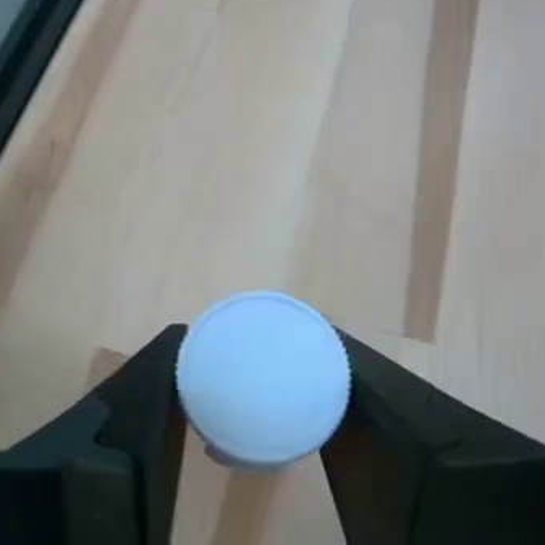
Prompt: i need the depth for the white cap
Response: ~7.8 centimeters

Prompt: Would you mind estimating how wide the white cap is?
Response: ~2.6 centimeters

